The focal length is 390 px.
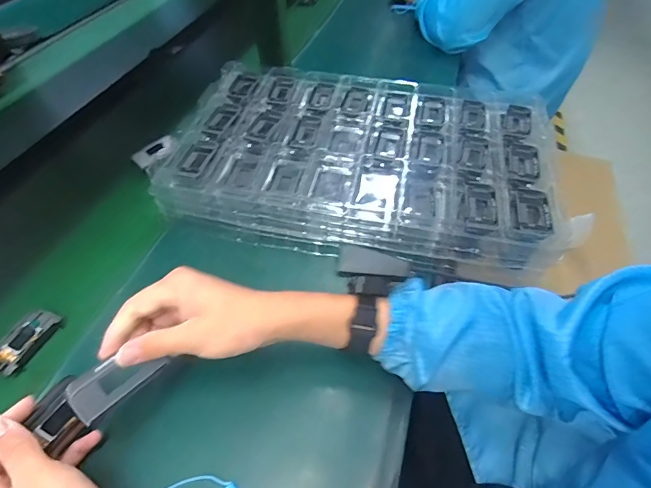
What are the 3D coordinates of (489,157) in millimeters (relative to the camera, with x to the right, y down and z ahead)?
(221, -117, 521)

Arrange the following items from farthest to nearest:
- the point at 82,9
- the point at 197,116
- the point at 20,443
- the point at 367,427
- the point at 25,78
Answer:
the point at 82,9 → the point at 25,78 → the point at 197,116 → the point at 367,427 → the point at 20,443

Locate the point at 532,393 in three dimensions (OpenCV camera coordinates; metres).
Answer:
(0.179, 0.130, 0.335)

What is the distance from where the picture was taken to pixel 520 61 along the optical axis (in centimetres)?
93.1

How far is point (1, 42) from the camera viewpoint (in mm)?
855

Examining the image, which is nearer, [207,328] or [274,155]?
[207,328]

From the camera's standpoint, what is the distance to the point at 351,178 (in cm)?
51.1

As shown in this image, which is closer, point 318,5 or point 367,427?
point 367,427

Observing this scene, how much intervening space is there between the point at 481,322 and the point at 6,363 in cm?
47.7

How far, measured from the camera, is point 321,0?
4.350 feet

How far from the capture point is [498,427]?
50.6 centimetres

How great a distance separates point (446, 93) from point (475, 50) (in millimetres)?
414

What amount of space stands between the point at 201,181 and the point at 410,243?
27.3 cm

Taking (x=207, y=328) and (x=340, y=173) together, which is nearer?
(x=207, y=328)

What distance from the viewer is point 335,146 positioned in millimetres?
574

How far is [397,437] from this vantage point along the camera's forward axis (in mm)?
367

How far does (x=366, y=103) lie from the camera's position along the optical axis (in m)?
0.614

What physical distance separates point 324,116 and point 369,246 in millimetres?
218

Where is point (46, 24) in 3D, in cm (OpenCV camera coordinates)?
(-110.9, -87.3, 153.4)

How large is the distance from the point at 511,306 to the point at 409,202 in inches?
8.14

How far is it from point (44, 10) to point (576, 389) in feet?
6.705

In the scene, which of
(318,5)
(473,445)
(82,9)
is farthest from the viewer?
(82,9)

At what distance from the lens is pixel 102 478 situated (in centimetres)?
34.8
